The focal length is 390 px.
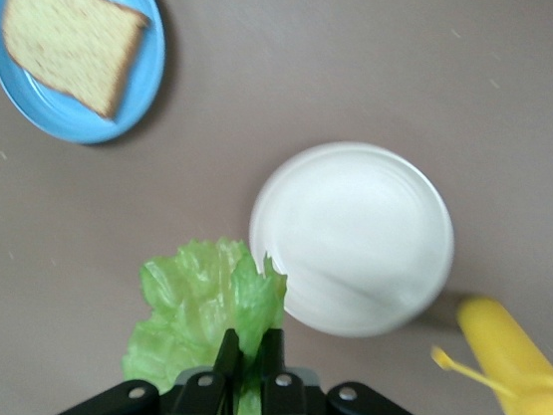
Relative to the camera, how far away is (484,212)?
38.6 centimetres

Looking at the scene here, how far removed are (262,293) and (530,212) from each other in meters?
0.348

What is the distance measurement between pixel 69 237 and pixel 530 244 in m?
0.527

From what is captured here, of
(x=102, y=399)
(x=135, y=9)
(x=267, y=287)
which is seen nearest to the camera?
(x=102, y=399)

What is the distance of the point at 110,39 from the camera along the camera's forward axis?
390 mm

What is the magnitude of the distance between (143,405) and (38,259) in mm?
478

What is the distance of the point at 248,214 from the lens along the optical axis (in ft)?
1.411

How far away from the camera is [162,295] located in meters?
0.152

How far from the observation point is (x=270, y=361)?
131mm

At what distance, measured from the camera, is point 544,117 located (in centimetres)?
35.6

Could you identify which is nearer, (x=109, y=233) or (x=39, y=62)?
(x=39, y=62)

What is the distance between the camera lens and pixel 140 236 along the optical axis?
0.463m

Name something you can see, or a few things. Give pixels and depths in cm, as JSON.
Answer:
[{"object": "yellow bottle", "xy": [517, 372], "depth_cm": 26.3}]

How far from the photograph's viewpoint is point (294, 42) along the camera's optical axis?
0.380 meters

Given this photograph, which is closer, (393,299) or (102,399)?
(102,399)

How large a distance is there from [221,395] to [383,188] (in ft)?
1.037

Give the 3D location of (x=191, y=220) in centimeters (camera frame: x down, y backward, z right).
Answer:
(1.5, -44.5, -9.7)

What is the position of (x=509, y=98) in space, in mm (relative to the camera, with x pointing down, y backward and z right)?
(-103, -357, 219)
